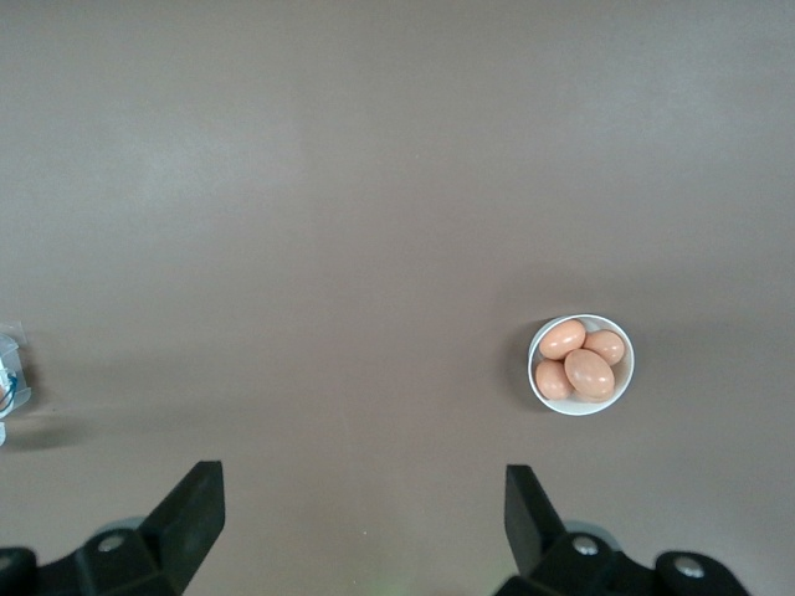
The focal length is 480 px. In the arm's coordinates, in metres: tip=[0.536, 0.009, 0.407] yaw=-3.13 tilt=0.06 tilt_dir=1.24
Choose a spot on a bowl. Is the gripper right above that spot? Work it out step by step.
Bowl: at (573, 406)
Going straight down, the gripper lands at: (395, 289)
Gap right in the image ≈ 0.202 m
Gap up in the image ≈ -0.130 m
Image right, in the arm's axes = (cos(yaw), sin(yaw)) = (cos(-3.13), sin(-3.13)) = (-1.000, -0.012)
Image up, in the arm's axes = (-sin(yaw), cos(yaw)) = (0.012, -1.000)
Move = gap right · image right + gap up · image up = 0.202 · (-1.000, -0.012) + (-0.130) · (0.012, -1.000) = (-0.204, 0.128) m
Goal = tip + move = (0.536, 0.009) + (-0.204, 0.128) = (0.332, 0.137) m
Distance to move = √((-0.204)² + 0.128²) = 0.241 m
Lined up (within 0.02 m)? 0.241 ≥ 0.02, so no
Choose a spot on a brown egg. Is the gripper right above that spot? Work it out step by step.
Brown egg: at (564, 338)
Going straight down, the gripper lands at: (395, 289)
Gap right in the image ≈ 0.188 m
Gap up in the image ≈ -0.051 m
Image right, in the arm's axes = (cos(yaw), sin(yaw)) = (cos(-3.13), sin(-3.13)) = (-1.000, -0.012)
Image up, in the arm's axes = (-sin(yaw), cos(yaw)) = (0.012, -1.000)
Move = gap right · image right + gap up · image up = 0.188 · (-1.000, -0.012) + (-0.051) · (0.012, -1.000) = (-0.189, 0.049) m
Goal = tip + move = (0.536, 0.009) + (-0.189, 0.049) = (0.347, 0.058) m
Distance to move = √((-0.189)² + 0.049²) = 0.195 m
Lined up (within 0.02 m)? 0.195 ≥ 0.02, so no
